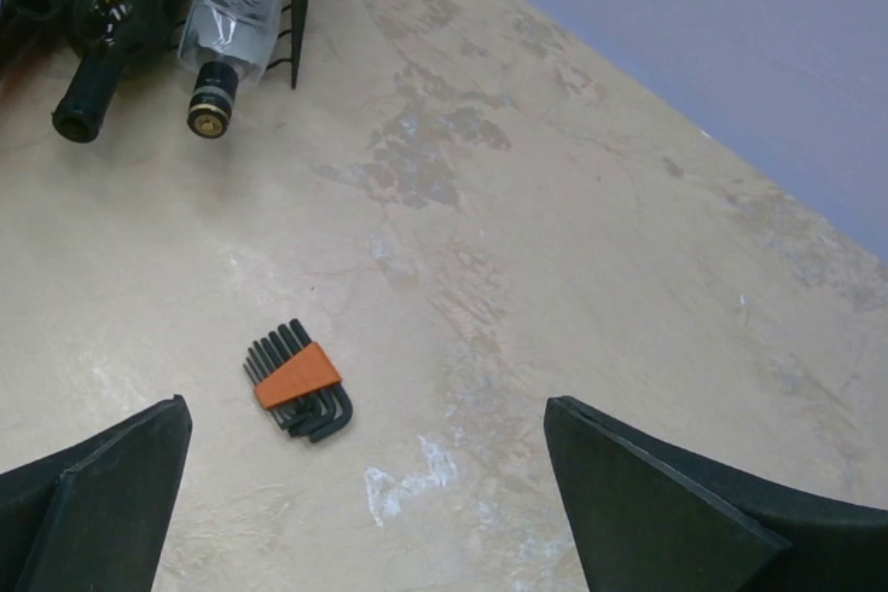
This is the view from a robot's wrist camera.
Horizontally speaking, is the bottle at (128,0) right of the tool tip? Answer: no
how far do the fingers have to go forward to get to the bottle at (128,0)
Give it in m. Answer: around 0.387 m
